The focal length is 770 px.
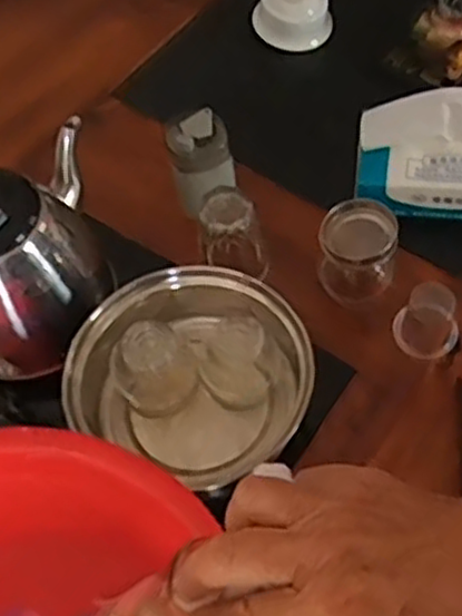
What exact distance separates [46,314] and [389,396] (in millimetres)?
265

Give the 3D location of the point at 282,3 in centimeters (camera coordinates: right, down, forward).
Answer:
(5.3, -31.1, 78.2)

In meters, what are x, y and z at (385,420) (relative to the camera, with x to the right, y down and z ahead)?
(0.120, 0.087, 0.588)

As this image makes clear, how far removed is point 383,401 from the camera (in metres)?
0.597

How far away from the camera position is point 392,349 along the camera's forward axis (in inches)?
24.61

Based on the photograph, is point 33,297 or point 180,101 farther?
point 180,101

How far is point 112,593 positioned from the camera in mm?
540

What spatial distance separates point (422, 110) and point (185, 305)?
256 millimetres

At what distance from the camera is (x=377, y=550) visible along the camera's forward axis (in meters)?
0.300

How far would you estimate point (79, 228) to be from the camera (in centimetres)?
60.0

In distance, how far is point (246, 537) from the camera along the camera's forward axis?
12.46 inches

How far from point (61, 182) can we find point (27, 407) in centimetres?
17.8

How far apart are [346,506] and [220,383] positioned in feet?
0.811

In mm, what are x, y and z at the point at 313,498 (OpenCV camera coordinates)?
(35, 80, 325)

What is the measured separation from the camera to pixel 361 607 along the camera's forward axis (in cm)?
29.1

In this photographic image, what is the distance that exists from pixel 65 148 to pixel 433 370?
13.05 inches

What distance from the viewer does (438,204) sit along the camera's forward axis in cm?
64.7

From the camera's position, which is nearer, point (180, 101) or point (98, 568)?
point (98, 568)

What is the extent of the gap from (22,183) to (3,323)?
0.333ft

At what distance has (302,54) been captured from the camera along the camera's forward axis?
805 millimetres
